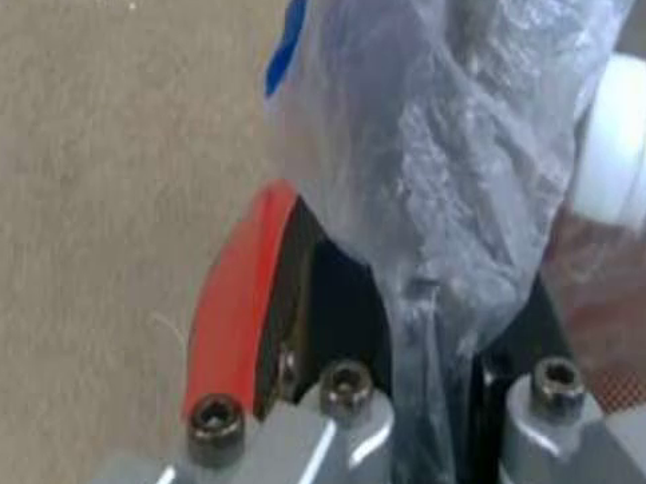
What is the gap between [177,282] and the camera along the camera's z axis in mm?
457

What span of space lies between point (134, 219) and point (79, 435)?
112 millimetres

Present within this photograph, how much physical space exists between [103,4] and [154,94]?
60mm

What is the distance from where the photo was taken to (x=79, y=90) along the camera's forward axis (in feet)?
1.507

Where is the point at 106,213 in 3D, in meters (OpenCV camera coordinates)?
(-0.148, -0.015, 0.453)

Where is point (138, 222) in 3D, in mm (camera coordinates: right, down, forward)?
(-127, -10, 457)

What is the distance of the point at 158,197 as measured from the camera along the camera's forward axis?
0.462 meters

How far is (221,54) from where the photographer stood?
19.09 inches

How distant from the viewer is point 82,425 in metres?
0.433

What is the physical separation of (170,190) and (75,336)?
0.096 meters

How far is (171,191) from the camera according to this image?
0.464 meters

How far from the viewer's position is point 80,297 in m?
0.443

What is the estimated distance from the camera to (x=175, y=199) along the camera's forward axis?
464 mm

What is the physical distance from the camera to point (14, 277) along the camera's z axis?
1.428 ft

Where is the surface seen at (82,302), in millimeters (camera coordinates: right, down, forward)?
(-160, 30, 442)
